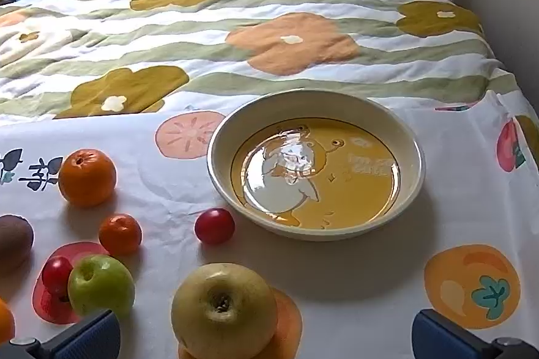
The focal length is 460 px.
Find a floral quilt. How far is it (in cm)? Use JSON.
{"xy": [172, 40], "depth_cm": 100.0}
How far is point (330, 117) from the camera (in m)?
0.485
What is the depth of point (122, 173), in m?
0.455
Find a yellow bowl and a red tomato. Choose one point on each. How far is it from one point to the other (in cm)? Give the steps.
Yellow bowl: pixel (309, 164), depth ≈ 44.5 cm
Red tomato: pixel (213, 225), depth ≈ 38.0 cm
Difference across the image ≈ 10.3 cm
Depth difference = 44.5 - 38.0 = 6.5 cm
Straight-line distance = √(difference across the image² + depth difference²) = √(10.3² + 6.5²) = 12.2 cm
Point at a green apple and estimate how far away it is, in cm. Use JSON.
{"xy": [101, 283], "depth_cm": 31.5}
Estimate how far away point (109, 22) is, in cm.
112.3
